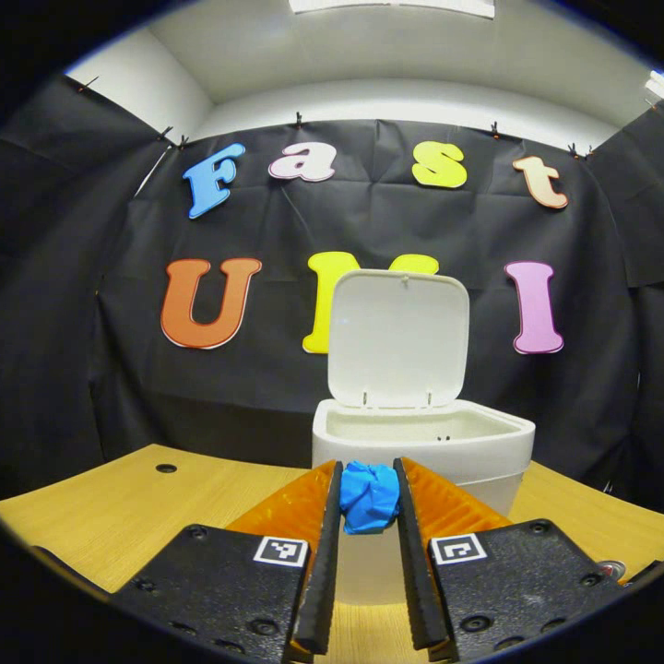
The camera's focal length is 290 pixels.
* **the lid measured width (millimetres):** 178
